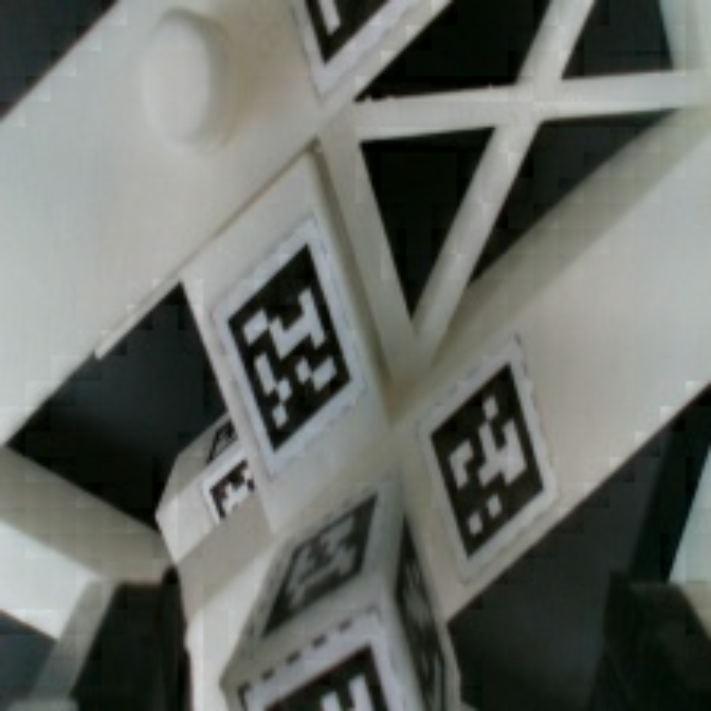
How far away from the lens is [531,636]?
234mm

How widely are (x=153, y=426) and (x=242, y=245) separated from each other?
0.414ft

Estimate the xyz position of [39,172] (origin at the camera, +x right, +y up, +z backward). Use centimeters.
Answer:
(-6.5, 2.0, -10.1)

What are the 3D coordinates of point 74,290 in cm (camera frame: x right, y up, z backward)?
(-6.0, 0.7, -10.5)

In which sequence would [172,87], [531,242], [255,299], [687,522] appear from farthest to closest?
[687,522] → [531,242] → [255,299] → [172,87]

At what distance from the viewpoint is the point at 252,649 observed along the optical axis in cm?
8.6

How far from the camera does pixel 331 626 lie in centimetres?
7.9

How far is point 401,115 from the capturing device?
11.3cm

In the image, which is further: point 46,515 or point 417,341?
point 46,515

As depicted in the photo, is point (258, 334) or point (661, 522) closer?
point (258, 334)

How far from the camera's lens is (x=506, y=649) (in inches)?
9.23

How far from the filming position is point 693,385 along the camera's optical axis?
11.6 centimetres

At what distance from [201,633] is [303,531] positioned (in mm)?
28

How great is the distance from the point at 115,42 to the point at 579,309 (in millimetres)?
102

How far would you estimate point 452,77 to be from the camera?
0.199m

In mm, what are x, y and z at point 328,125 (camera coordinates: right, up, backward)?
(-7, 28, -112)

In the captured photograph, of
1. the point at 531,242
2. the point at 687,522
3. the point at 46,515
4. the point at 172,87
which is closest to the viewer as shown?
the point at 172,87

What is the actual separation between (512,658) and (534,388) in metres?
0.146

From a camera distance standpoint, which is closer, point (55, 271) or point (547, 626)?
point (55, 271)

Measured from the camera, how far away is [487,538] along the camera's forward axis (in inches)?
4.64

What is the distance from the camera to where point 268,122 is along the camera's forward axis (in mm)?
102

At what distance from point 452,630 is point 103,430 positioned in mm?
161

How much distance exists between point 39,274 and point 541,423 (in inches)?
4.33
